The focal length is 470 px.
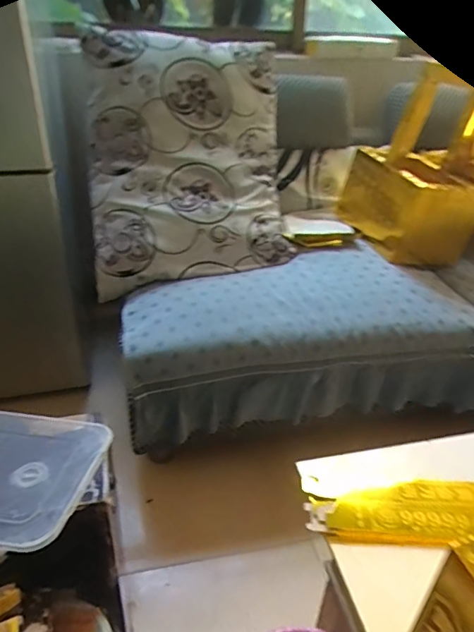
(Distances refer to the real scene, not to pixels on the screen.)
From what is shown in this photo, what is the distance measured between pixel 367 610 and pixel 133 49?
136.4 cm

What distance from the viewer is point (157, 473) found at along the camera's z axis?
1.268 metres

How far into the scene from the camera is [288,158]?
1542 mm

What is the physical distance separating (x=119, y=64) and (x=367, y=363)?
3.197ft

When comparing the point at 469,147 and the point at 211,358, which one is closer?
the point at 211,358

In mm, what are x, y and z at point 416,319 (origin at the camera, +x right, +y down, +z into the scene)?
(452, 10, 1174)

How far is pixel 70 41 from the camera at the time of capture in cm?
149.6

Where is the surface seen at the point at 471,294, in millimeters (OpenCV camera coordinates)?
(651, -60, 1294)

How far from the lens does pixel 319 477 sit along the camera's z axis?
0.651 meters

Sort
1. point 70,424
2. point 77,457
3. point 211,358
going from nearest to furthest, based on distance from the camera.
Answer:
point 77,457 < point 70,424 < point 211,358

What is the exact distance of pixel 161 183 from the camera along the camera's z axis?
4.191ft

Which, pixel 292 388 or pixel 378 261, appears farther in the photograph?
pixel 378 261

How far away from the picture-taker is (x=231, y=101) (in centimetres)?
134.3

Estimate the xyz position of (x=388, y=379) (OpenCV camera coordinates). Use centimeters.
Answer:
(39.5, 16.5, 121.7)

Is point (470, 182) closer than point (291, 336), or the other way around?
point (291, 336)

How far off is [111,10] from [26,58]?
0.692m

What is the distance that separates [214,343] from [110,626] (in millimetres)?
578

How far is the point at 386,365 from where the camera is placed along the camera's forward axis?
3.936 feet

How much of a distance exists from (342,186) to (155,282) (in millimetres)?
749

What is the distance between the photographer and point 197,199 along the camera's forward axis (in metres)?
1.274

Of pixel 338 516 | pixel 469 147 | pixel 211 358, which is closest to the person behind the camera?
pixel 338 516

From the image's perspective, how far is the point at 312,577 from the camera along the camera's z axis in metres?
1.013

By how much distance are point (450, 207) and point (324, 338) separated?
557 millimetres
